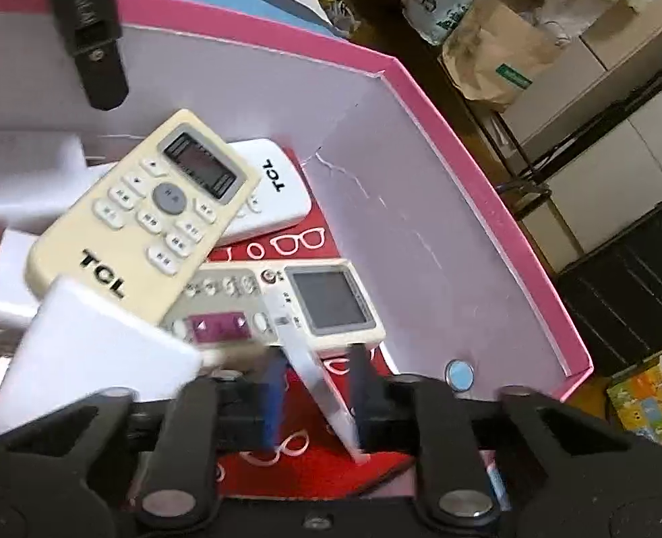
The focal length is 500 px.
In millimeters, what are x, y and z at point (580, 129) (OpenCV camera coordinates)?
(805, -440, 1432)

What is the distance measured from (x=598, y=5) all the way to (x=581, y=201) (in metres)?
0.63

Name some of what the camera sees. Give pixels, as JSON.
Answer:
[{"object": "white slab", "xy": [317, 385]}]

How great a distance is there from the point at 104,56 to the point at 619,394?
1.68m

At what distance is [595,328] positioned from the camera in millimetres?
1335

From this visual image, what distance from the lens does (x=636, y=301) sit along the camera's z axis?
48.49 inches

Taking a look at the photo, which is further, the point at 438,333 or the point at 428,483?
the point at 438,333

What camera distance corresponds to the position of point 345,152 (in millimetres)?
308

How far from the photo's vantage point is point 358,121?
30.1cm

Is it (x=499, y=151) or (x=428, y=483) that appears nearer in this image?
(x=428, y=483)

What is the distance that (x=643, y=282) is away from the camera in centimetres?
120.9

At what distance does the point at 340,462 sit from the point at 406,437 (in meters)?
0.16

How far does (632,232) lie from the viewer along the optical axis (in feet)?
3.96

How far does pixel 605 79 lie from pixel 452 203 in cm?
150.1

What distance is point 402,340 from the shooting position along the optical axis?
28.4 centimetres

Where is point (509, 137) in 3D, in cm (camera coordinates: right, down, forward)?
(60.7, -43.8, 158.3)

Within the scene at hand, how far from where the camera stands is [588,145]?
1389mm
